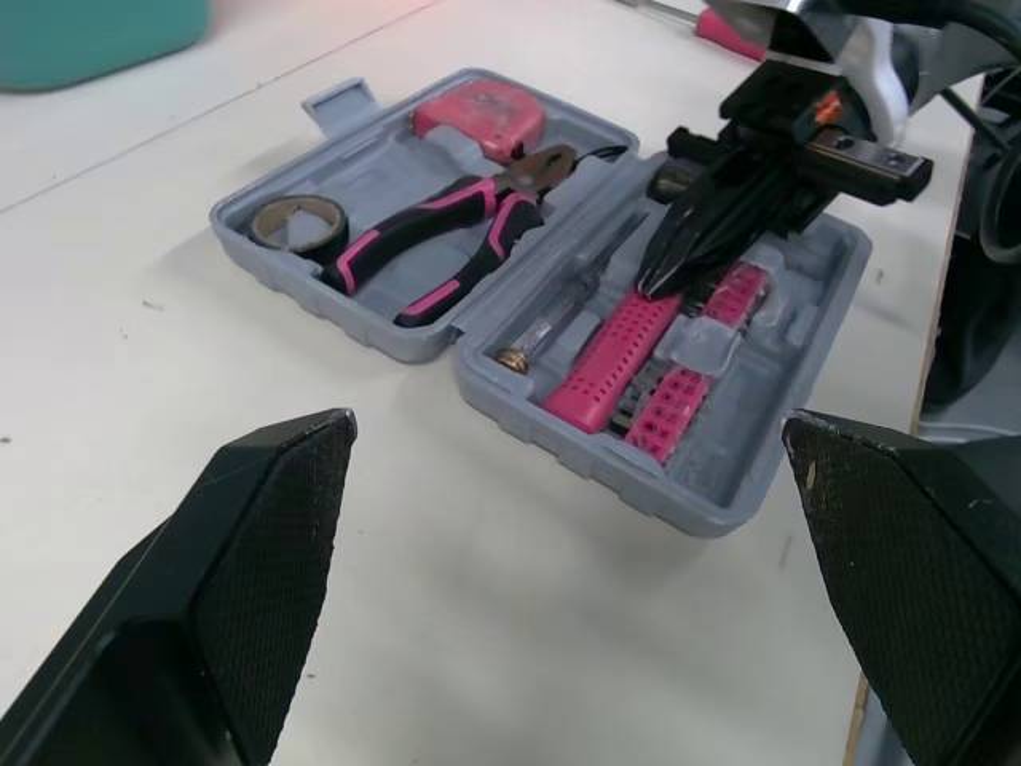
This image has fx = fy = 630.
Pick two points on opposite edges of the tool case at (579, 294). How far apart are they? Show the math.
Actual span ≈ 25.0 cm
Edges: (286, 164), (806, 396)
Span in the image = sqrt((806 - 286)^2 + (396 - 164)^2) = 569 px
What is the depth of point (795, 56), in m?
0.244
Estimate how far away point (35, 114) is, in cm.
33.6
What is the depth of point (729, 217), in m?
0.254
